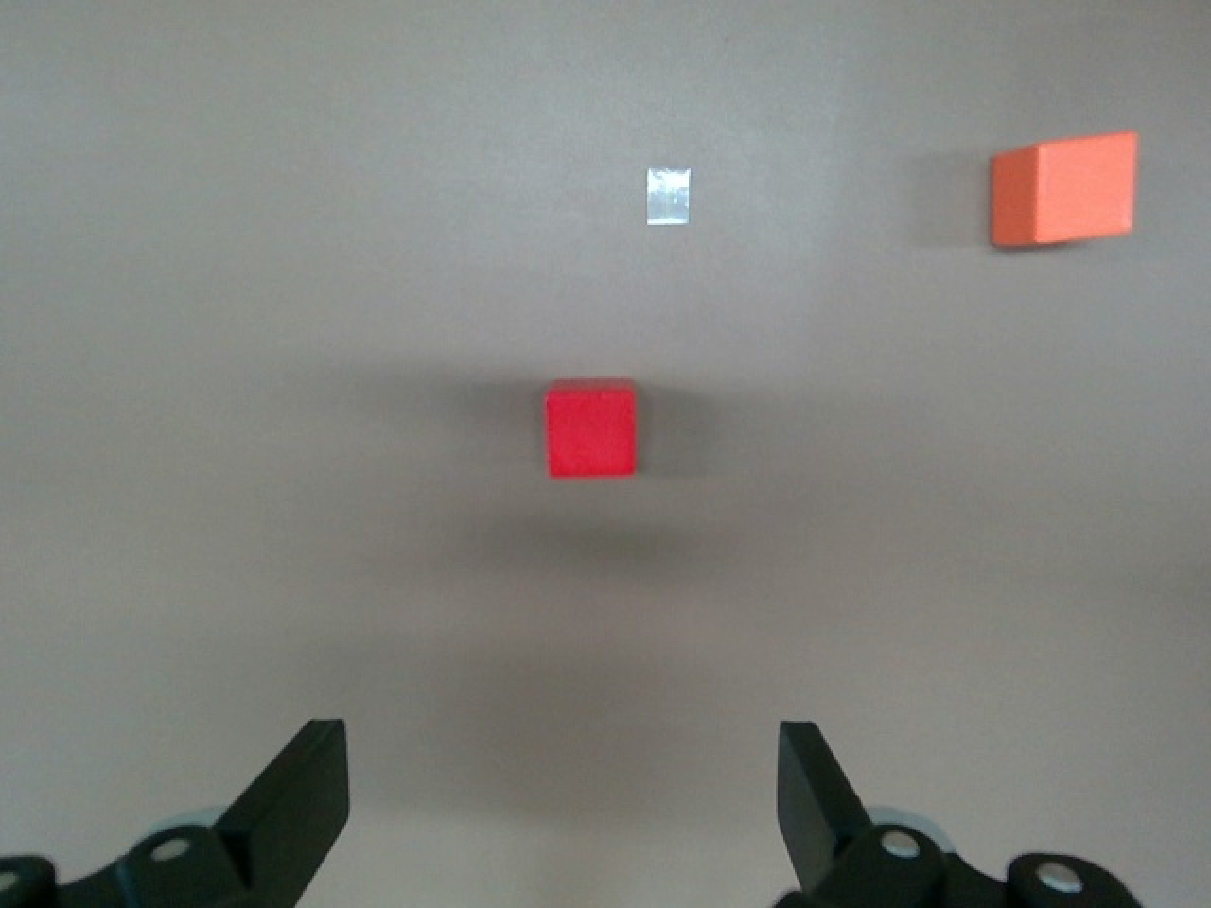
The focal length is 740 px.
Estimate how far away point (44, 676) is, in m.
0.50
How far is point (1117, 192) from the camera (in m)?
0.37
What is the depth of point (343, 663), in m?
0.49
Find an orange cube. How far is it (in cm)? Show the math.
Location: (1062, 190)
Edge pixels: (1059, 141), (1071, 241)
Size in the image = √((1071 − 1059)² + (241 − 141)²) = 101 px
Real size ≈ 5.0 cm
Distance from the camera = focal length × real size ÷ size in the image = 740 × 5.0 ÷ 101 = 36.6 cm
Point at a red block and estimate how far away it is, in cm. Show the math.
Location: (591, 411)
Edge pixels: (547, 428), (636, 428)
Size in the image = 636 − 547 = 89 px
Real size ≈ 4.8 cm
Distance from the camera = focal length × real size ÷ size in the image = 740 × 4.8 ÷ 89 = 39.9 cm
